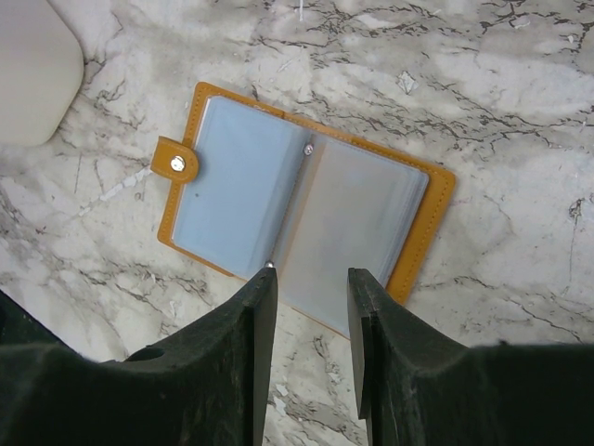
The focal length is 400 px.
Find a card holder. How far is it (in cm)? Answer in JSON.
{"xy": [304, 199], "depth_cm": 21.7}
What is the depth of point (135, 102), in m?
0.276
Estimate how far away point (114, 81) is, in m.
0.282
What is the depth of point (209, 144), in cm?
23.2
